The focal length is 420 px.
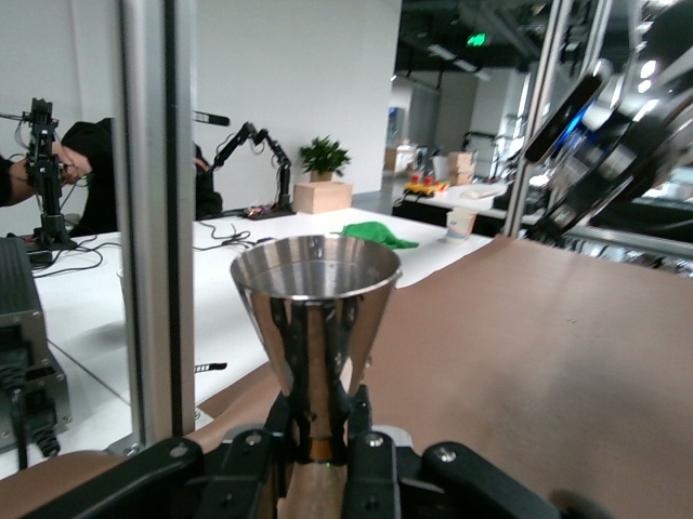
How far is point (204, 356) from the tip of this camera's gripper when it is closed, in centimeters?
39.6

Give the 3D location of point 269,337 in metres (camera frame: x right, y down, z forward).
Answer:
(-0.021, 0.020, 0.111)

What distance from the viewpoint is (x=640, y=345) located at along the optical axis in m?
0.656

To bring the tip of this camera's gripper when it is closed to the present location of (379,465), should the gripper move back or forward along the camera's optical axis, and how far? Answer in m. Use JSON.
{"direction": "back", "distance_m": 0.054}

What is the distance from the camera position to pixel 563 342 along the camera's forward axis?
25.27 inches

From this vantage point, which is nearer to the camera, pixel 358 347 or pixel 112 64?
pixel 358 347

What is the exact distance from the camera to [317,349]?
108 millimetres

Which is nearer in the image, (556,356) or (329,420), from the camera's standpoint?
(329,420)

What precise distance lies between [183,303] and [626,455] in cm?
44.0

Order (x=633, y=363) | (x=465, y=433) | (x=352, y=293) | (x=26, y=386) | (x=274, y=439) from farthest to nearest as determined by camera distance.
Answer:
(x=633, y=363)
(x=465, y=433)
(x=26, y=386)
(x=274, y=439)
(x=352, y=293)

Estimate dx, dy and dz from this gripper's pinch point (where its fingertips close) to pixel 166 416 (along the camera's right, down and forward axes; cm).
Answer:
(-13.9, 6.2, 17.6)

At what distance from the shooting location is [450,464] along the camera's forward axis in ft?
0.352

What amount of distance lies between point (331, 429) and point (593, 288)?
37.66 inches

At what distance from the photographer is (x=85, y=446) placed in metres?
0.356

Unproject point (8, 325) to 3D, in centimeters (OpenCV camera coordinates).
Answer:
(-27.5, 5.0, 33.5)

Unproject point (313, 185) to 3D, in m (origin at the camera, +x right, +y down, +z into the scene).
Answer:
(-0.129, -0.279, 1.488)

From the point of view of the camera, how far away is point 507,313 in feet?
2.416

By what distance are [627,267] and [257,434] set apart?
50.04 inches

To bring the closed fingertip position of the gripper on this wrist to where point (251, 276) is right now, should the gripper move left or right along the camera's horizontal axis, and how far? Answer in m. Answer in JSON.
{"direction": "left", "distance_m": 0.019}

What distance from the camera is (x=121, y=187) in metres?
0.290

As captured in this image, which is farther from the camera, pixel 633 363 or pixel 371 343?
pixel 633 363

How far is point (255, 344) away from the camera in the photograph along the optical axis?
56.1cm

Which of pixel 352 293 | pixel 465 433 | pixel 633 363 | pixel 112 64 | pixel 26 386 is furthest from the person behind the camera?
pixel 633 363

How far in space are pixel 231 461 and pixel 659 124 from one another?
363mm

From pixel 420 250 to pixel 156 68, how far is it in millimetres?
900

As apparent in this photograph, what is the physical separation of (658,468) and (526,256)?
0.778m

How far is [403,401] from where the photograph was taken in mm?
460
